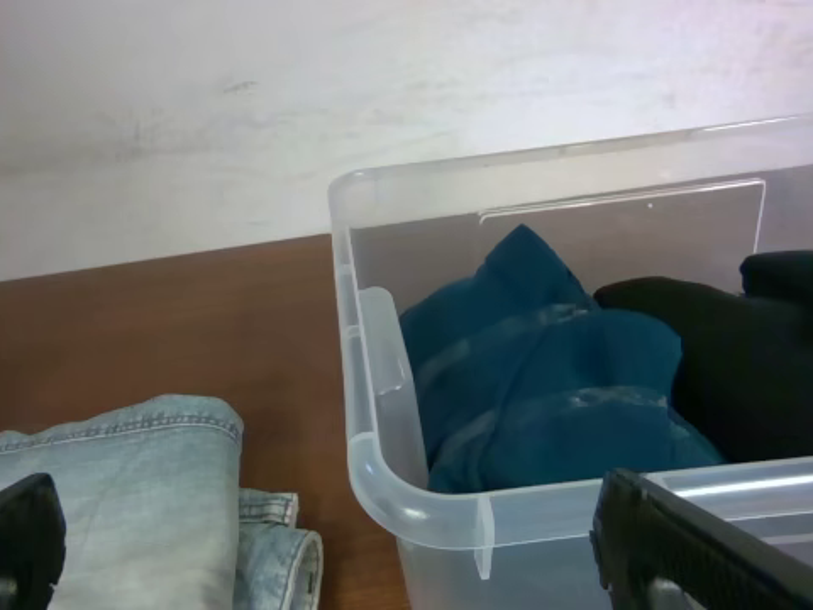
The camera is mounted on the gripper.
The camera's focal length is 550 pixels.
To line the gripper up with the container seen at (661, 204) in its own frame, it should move 8.6 inches to the right and 1.1 inches down.
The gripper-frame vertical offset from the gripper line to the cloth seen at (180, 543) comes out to 5.1 inches down.
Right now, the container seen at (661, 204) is 14.3 inches from the gripper tips.
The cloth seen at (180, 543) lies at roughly 9.6 inches from the camera.
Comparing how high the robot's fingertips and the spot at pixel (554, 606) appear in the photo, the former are higher.
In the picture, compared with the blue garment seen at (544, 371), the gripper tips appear lower.
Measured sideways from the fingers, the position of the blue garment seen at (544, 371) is 4.1 inches to the right.
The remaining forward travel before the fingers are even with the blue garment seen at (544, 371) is 6.2 inches.
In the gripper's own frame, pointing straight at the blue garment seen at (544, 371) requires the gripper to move down.
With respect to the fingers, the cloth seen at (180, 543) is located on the left.
